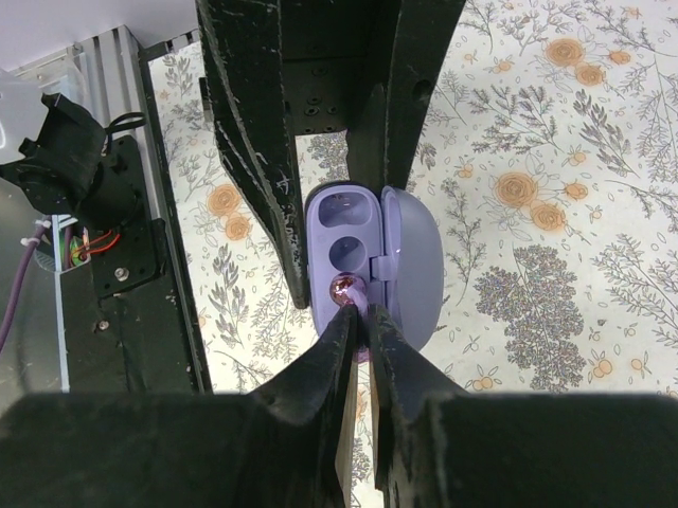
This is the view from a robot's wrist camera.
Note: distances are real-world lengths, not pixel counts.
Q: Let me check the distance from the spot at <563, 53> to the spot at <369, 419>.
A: The spot at <563, 53> and the spot at <369, 419> sit about 43.4 centimeters from each other.
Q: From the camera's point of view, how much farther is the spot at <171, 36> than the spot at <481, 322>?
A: Compared with the spot at <481, 322>, the spot at <171, 36> is farther from the lens by 29.6 centimeters.
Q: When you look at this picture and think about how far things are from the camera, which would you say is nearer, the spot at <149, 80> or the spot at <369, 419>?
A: In the depth comparison of the spot at <149, 80> and the spot at <369, 419>, the closer one is the spot at <369, 419>.
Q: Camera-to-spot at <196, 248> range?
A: Judging by eye, the spot at <196, 248> is 48.9 centimeters from the camera.
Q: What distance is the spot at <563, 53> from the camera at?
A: The distance between the lens and the spot at <563, 53> is 48.7 centimeters.
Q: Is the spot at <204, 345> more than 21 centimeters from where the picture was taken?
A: Yes.
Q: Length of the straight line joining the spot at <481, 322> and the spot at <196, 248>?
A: The real-world distance between the spot at <481, 322> and the spot at <196, 248> is approximately 29.7 centimeters.
